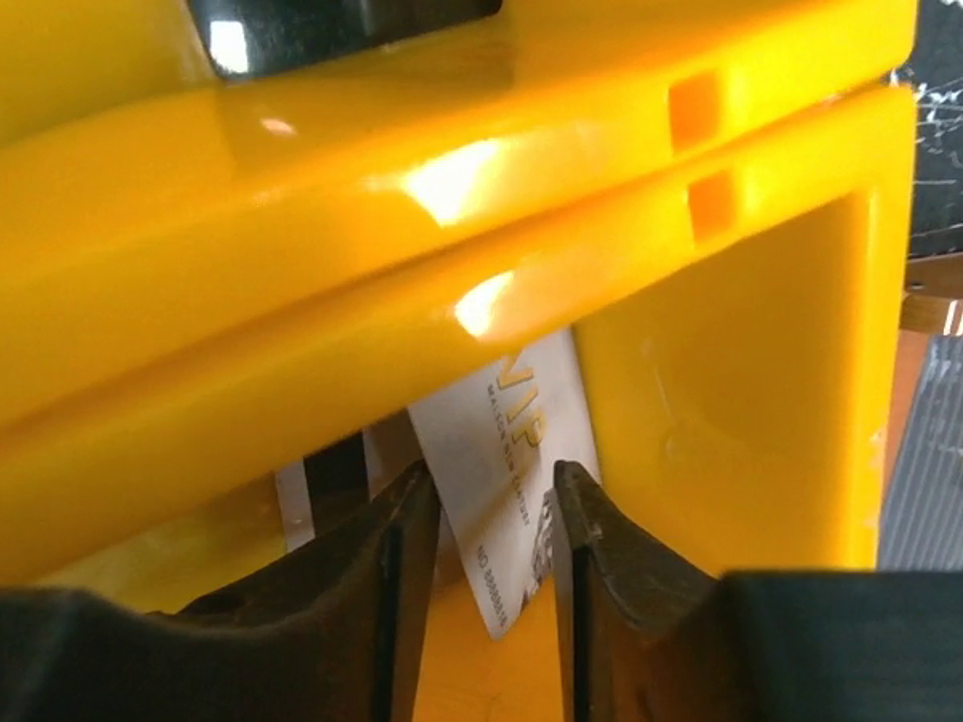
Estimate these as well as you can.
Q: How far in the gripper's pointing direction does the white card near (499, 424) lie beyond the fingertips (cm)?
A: about 0.7 cm
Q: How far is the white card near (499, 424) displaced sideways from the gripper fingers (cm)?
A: 0.2 cm to the right
